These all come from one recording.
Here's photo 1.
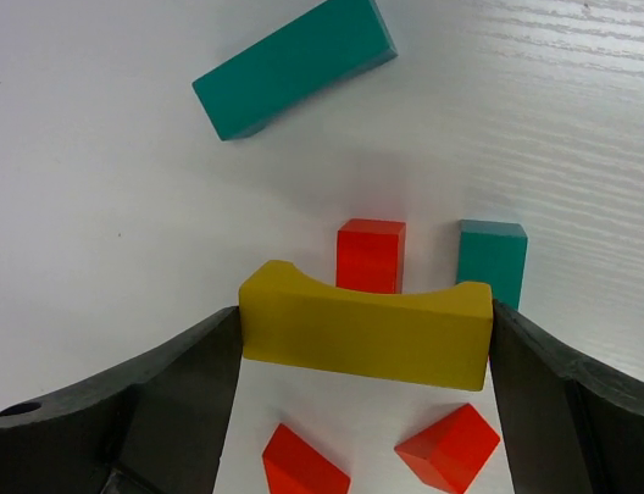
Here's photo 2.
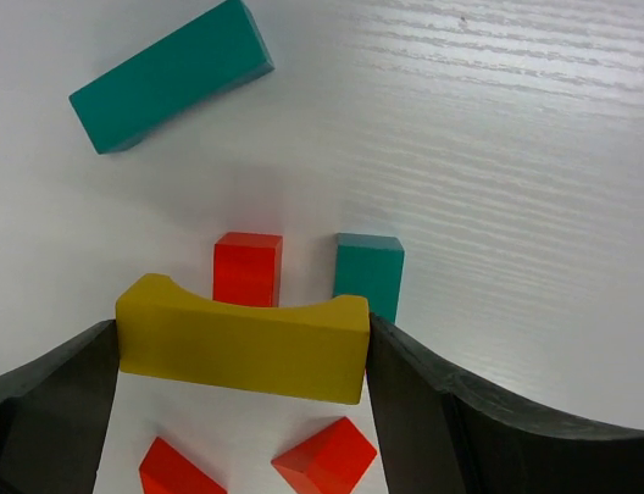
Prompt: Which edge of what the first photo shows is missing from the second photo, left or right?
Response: left

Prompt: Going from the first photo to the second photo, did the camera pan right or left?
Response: right

